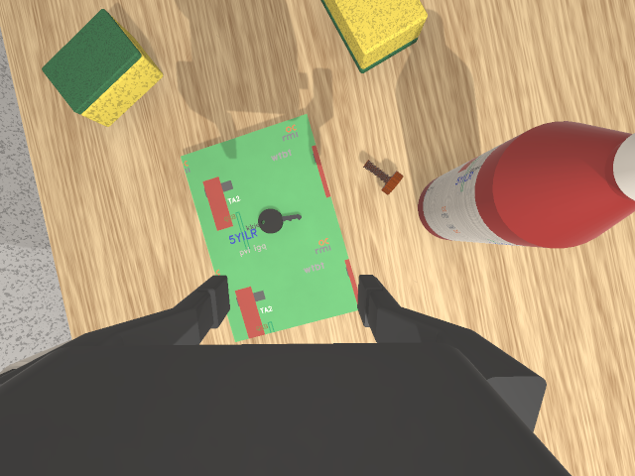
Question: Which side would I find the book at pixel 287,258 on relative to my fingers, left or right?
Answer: left

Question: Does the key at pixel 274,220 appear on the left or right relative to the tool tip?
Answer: left

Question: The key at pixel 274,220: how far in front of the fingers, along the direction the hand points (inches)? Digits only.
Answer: 5.0

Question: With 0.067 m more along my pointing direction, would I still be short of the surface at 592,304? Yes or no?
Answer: Yes.

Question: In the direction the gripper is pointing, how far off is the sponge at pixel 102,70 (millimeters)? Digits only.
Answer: 153

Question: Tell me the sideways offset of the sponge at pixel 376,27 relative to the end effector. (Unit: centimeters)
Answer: right 7.1

